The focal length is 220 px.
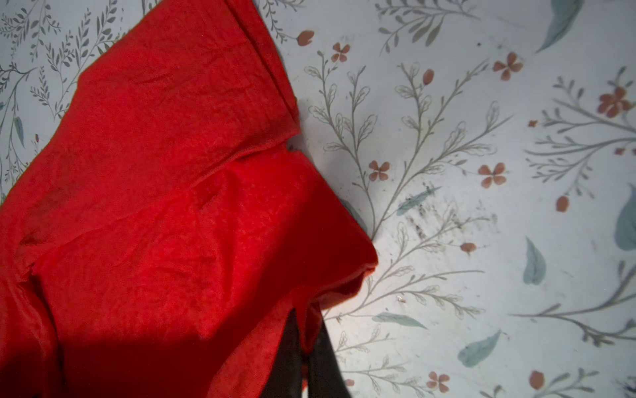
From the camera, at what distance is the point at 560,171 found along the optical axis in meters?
0.119

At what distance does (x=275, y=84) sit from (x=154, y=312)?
0.232 m

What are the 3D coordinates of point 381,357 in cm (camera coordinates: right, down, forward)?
(5.4, 11.1, 16.1)

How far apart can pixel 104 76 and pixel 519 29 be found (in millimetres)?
278

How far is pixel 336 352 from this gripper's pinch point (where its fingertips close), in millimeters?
102

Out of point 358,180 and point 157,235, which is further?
point 157,235

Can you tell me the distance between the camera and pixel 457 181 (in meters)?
0.134

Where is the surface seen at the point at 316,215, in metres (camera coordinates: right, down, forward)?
(0.007, 0.014, 0.160)

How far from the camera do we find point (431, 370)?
0.498 feet

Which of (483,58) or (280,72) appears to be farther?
(280,72)

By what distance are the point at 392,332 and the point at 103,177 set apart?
0.269 m

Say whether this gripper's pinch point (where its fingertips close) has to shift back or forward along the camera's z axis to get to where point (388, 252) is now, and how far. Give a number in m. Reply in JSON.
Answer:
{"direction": "forward", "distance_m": 0.057}

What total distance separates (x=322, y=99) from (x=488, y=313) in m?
0.165

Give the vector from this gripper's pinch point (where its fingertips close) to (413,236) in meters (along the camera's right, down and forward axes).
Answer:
(0.071, -0.025, 0.051)

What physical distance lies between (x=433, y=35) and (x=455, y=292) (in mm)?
146

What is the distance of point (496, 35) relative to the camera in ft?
0.394

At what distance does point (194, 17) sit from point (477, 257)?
9.51 inches

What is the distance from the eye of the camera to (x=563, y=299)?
0.125m

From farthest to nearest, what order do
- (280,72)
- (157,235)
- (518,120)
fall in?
1. (157,235)
2. (280,72)
3. (518,120)

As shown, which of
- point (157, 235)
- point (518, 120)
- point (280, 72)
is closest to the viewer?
point (518, 120)

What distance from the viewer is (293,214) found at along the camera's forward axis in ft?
0.544

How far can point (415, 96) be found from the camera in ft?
0.443

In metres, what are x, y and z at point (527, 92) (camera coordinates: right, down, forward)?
(0.118, -0.051, 0.119)

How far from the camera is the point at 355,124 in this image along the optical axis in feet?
0.483

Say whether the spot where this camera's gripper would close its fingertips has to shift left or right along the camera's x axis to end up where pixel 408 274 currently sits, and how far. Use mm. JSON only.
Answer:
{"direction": "right", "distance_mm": 69}

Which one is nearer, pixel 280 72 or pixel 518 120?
pixel 518 120

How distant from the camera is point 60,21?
21.6 centimetres
